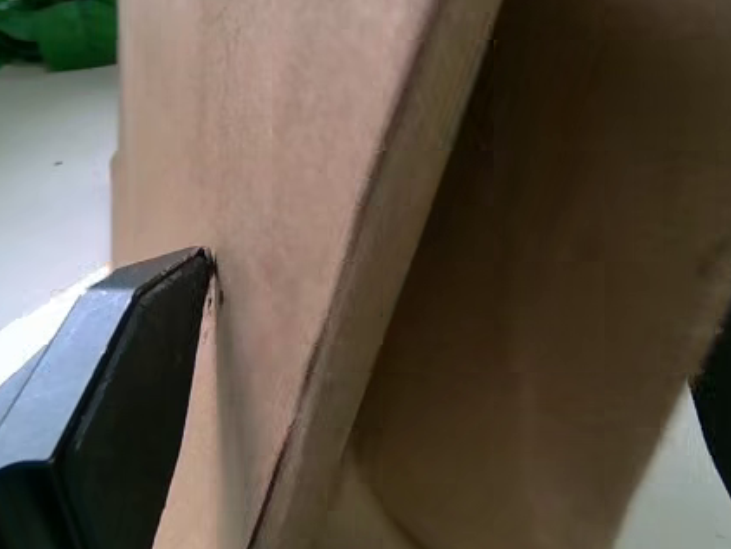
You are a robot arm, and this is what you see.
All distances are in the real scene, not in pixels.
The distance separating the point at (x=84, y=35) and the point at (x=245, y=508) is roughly 28.4 cm.
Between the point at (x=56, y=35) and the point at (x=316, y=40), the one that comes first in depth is the point at (x=316, y=40).
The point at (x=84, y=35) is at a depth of 30.7 cm.
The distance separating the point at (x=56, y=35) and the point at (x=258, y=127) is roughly 26.8 cm.
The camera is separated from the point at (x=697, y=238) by 6.7 cm.
